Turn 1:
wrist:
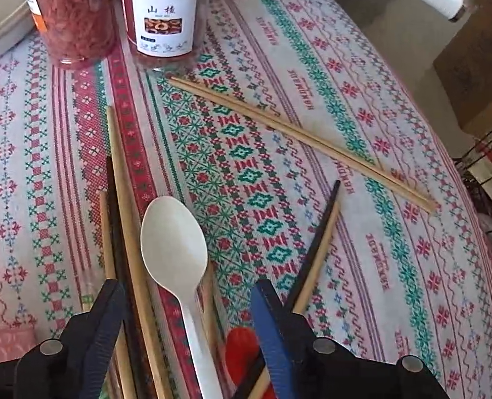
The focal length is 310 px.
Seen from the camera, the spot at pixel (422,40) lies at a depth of 931 millimeters.
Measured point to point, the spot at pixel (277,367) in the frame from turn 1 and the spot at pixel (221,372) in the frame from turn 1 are 89 millimeters apart.
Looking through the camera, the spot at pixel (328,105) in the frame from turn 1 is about 239 millimeters away.
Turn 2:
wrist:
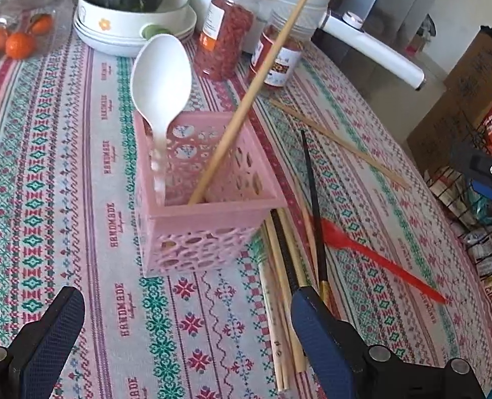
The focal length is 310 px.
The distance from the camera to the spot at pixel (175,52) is 159 millimeters.
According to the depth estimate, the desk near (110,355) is 179 millimeters from the camera.
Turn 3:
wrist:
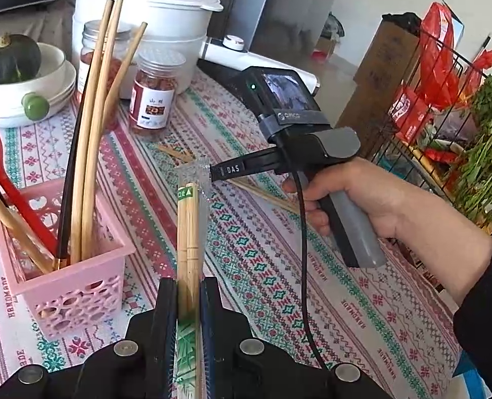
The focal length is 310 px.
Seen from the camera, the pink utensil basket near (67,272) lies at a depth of 143 millimeters.
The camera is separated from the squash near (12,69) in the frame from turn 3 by 281 millimeters.
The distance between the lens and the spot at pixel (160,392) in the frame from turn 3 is 63 millimeters.
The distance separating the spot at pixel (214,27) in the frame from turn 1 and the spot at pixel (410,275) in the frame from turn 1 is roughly 257 millimeters.
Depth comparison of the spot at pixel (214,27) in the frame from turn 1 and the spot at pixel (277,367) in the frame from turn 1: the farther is the spot at pixel (214,27) in the frame from turn 1.
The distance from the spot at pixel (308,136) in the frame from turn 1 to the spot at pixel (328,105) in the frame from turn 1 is 43 millimeters.
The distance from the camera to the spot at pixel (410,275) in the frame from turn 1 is 202 millimeters.
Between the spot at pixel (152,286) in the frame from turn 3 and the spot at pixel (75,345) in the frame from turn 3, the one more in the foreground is the spot at pixel (75,345) in the frame from turn 3.
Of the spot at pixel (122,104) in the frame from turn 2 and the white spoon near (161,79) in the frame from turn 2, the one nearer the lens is the white spoon near (161,79) in the frame from turn 2.
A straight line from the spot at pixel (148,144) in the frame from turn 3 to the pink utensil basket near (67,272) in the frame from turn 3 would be 281 millimeters long.
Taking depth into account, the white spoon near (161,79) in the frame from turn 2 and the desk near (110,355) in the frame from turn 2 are 184 millimeters apart.
